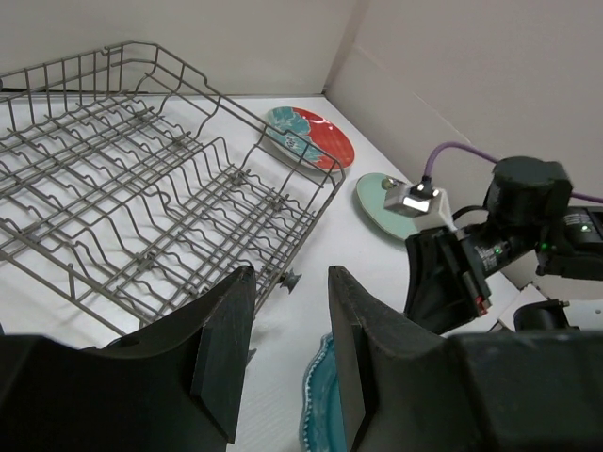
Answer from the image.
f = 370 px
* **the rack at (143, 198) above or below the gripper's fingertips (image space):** above
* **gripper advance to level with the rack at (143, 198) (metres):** 0.29
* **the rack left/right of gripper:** left
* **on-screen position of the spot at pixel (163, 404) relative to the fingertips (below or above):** below
